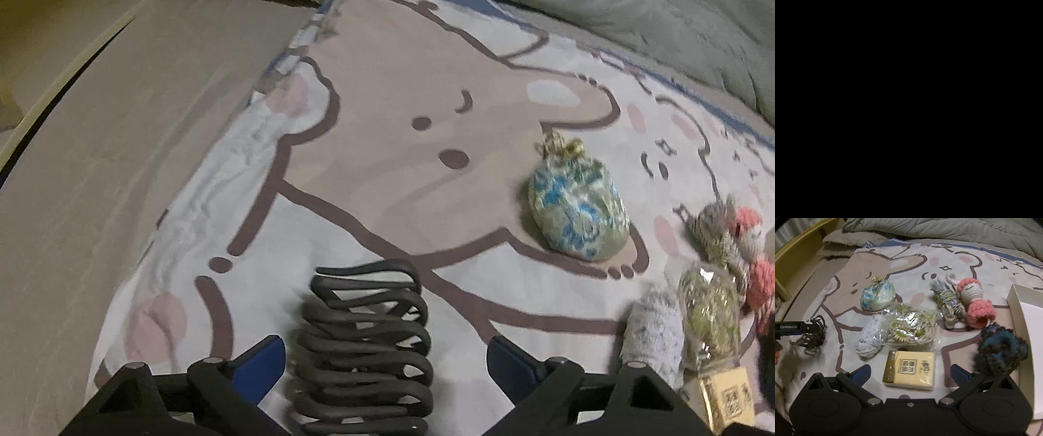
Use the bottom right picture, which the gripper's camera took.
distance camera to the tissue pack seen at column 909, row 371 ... 17.2 cm
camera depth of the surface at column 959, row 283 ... 21.6 cm
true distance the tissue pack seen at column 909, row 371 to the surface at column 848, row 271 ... 45.4 cm
